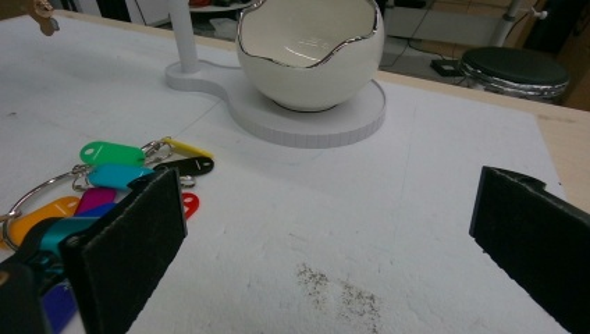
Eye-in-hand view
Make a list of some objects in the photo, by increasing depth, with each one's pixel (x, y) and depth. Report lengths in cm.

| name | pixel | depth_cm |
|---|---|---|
| colorful key tag | [61, 206] | 20.3 |
| colorful key tag | [92, 198] | 20.3 |
| colorful key tag | [103, 176] | 21.1 |
| colorful key tag | [191, 202] | 21.3 |
| colorful key tag | [93, 153] | 22.8 |
| colorful key tag | [191, 166] | 23.9 |
| metal key ring | [152, 148] | 25.0 |
| colorful key tag | [182, 149] | 25.1 |
| white stand | [352, 121] | 28.3 |
| white ceramic bowl | [301, 54] | 32.0 |
| black round stool | [515, 73] | 91.5 |

